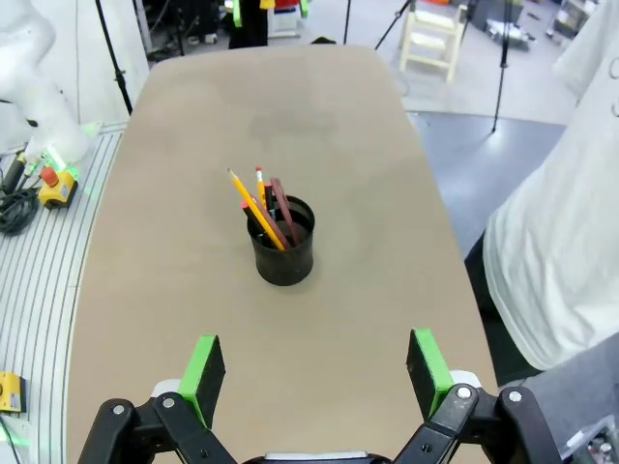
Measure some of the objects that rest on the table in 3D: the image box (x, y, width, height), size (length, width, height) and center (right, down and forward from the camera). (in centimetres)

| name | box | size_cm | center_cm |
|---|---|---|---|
| black pencil cup | [247, 195, 68, 91] | [9.0, 7.7, 9.7] | [-3.0, 2.2, 45.8] |

